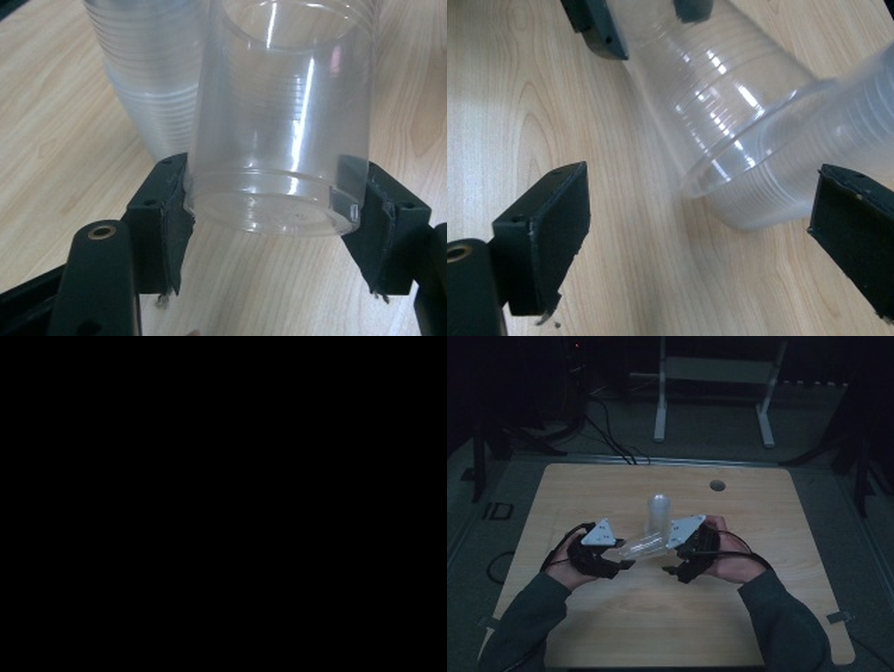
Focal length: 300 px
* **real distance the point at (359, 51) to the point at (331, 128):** 0.9 inches.
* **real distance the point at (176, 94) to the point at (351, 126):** 4.1 inches.
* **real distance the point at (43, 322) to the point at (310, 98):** 3.1 inches.
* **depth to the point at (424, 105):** 9.8 inches.
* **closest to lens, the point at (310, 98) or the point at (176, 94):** The point at (310, 98).
